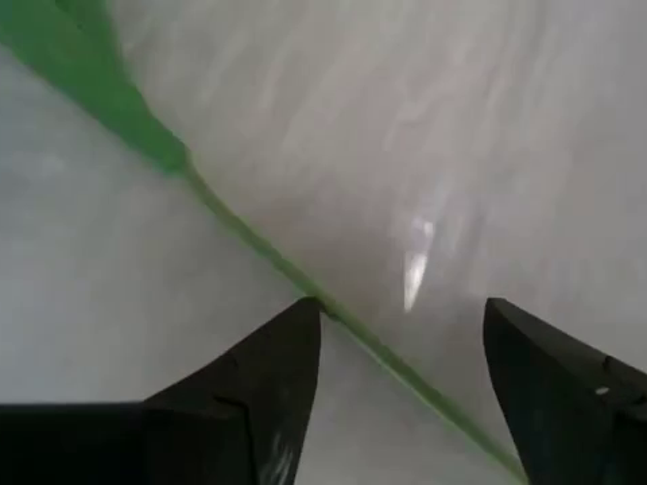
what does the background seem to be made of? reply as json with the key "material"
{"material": "plastic"}
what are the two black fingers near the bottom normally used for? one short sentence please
they're used for gripping and picking things up.
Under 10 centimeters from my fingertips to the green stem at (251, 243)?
yes
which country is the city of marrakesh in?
morocco
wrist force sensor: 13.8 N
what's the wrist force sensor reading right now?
13.8 N
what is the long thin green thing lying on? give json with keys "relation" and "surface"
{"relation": "on", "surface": "pale shiny surface"}
